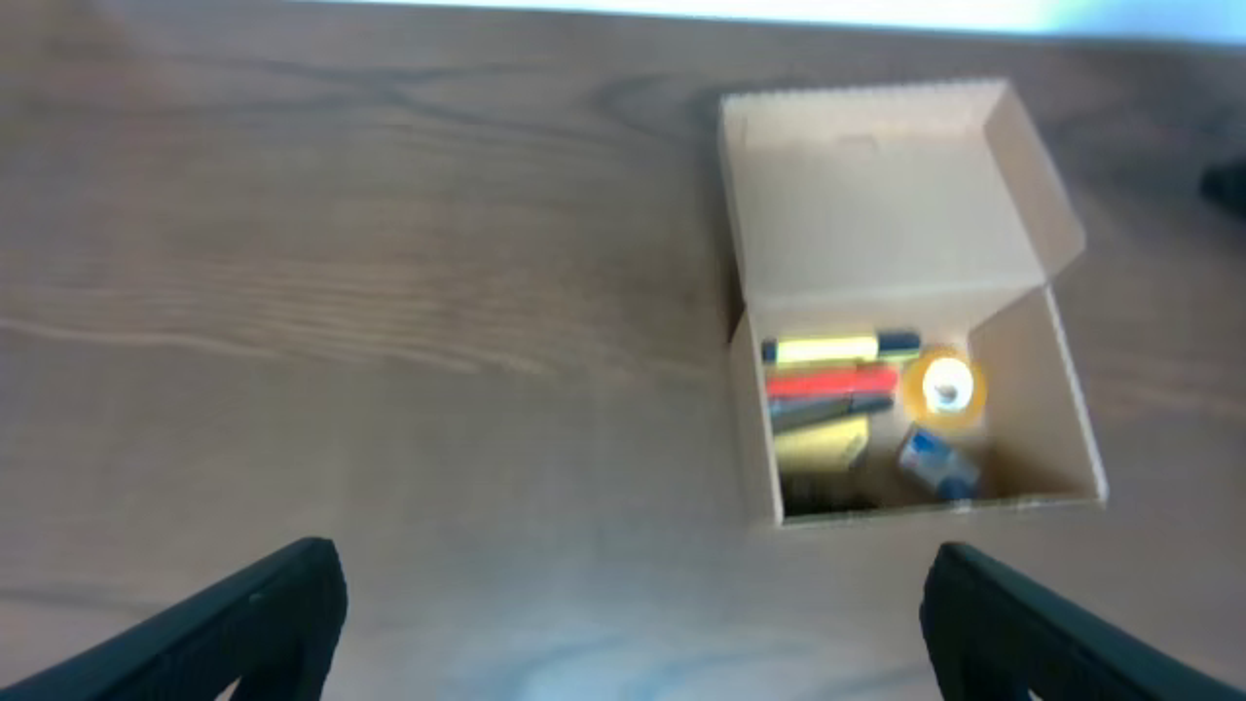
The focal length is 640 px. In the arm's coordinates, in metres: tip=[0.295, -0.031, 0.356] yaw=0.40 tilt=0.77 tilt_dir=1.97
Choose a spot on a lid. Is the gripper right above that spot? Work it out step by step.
Lid: at (898, 191)
Where the gripper would land: (622, 560)
Offset right in the image ~ 0.187 m
Offset up in the image ~ 0.241 m
Image right, in the arm's axes = (cos(yaw), sin(yaw)) = (cos(0.40), sin(0.40)) = (0.921, 0.389)
Image up, in the arm's axes = (-sin(yaw), cos(yaw)) = (-0.389, 0.921)
Move = offset right * image right + offset up * image up = 0.187 * (0.921, 0.389) + 0.241 * (-0.389, 0.921) = (0.078, 0.295) m
Target = tip + move = (0.295, -0.031) + (0.078, 0.295) = (0.373, 0.264) m
Distance to move = sqrt(0.078**2 + 0.295**2) = 0.305 m
Lined up (within 0.02 m)? 0.305 >= 0.02, so no
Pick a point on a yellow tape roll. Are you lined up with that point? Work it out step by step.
Yellow tape roll: at (941, 380)
Where the gripper would land: (622, 560)
Offset right in the image ~ 0.234 m
Offset up in the image ~ 0.128 m
Image right, in the arm's axes = (cos(yaw), sin(yaw)) = (cos(0.40), sin(0.40)) = (0.921, 0.389)
Image up, in the arm's axes = (-sin(yaw), cos(yaw)) = (-0.389, 0.921)
Move = offset right * image right + offset up * image up = 0.234 * (0.921, 0.389) + 0.128 * (-0.389, 0.921) = (0.166, 0.209) m
Target = tip + move = (0.295, -0.031) + (0.166, 0.209) = (0.461, 0.178) m
Distance to move = sqrt(0.166**2 + 0.209**2) = 0.267 m
Lined up (within 0.02 m)? 0.267 >= 0.02, so no
